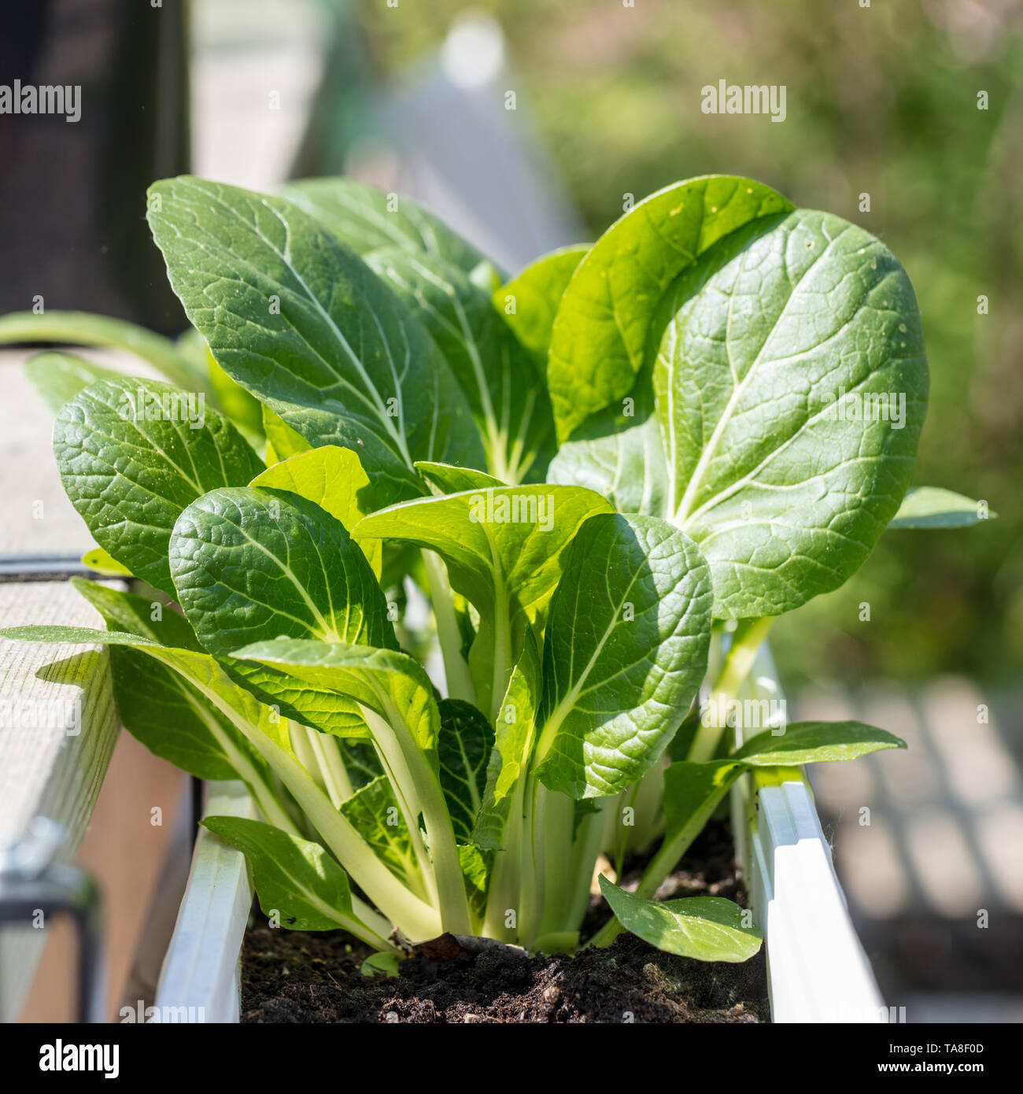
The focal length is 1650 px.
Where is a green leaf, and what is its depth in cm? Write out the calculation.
Position in the image: (789, 407)
Edges: (770, 614), (806, 210)
Size in pixels = √((806 − 770)² + (614 − 210)²) = 406 px
True size ≈ 11.4 cm
Depth = focal length × true size / size in pixels = 1650 × 11.4 / 406 = 46.3 cm
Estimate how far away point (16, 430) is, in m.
0.653
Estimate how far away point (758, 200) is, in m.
0.473
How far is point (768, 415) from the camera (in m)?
0.469
